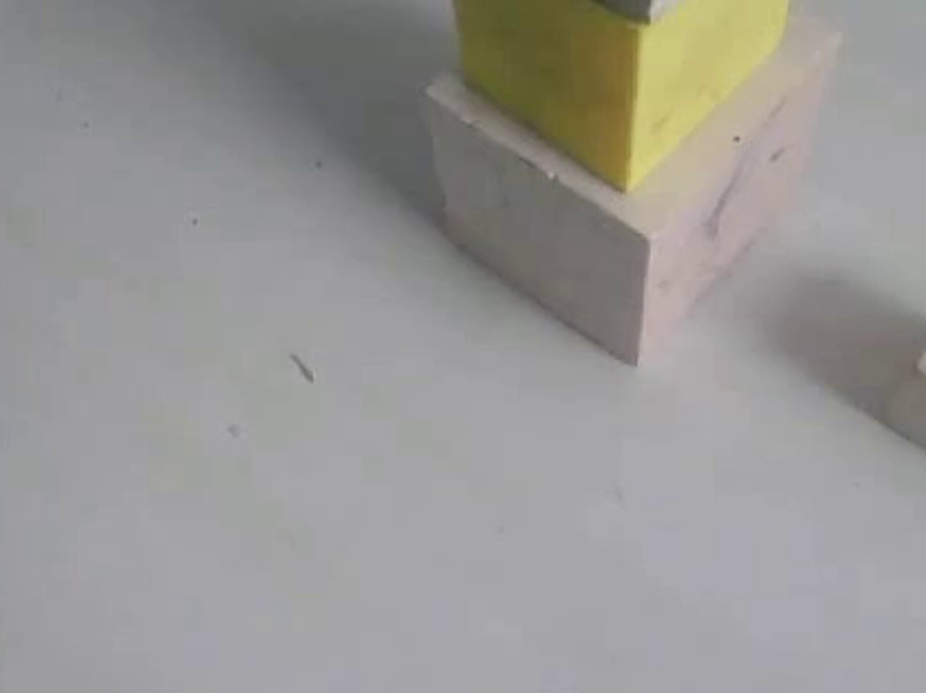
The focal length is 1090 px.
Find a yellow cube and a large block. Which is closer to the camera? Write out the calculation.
Yellow cube: pixel (611, 87), depth ≈ 25.7 cm
Large block: pixel (616, 260), depth ≈ 30.6 cm
Compare the depths: 25.7 < 30.6
Closer: yellow cube
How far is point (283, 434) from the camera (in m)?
0.37
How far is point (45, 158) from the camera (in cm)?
43.7
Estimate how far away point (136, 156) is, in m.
0.43
